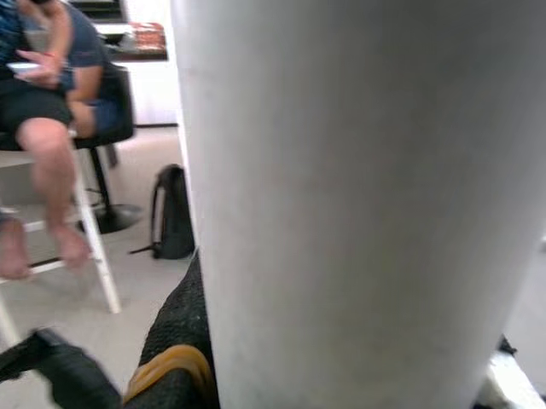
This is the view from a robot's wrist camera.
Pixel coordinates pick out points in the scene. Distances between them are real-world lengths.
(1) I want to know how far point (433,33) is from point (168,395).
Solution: ~71 millimeters
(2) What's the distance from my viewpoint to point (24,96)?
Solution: ~920 millimeters
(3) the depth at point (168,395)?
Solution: ~62 millimeters
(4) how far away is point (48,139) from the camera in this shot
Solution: ~888 millimeters
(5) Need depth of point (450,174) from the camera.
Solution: ~46 millimeters
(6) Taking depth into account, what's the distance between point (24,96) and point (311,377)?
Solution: ~1137 millimeters
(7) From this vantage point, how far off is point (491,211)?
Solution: ~49 millimeters
